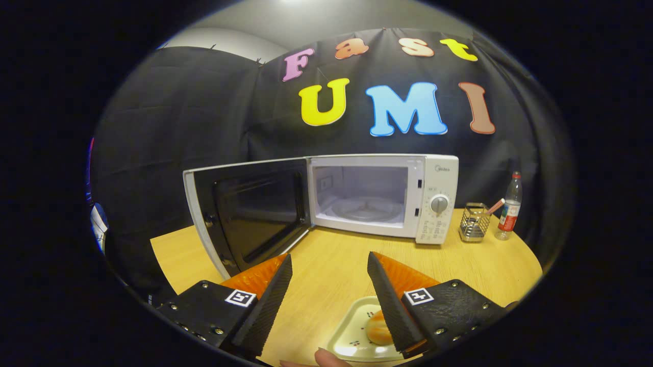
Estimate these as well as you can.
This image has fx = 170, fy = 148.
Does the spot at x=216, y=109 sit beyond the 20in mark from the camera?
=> Yep.
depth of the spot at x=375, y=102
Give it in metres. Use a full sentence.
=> The estimated depth of the spot at x=375, y=102 from the camera is 0.64m.
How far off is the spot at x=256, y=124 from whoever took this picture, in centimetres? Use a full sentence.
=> In this image, the depth of the spot at x=256, y=124 is roughly 98cm.
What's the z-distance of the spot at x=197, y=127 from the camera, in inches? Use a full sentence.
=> The camera sees the spot at x=197, y=127 at a depth of 27in.
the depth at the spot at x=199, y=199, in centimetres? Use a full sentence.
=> The range from the camera to the spot at x=199, y=199 is 17cm.
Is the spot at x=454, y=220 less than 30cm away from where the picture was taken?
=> Nope.
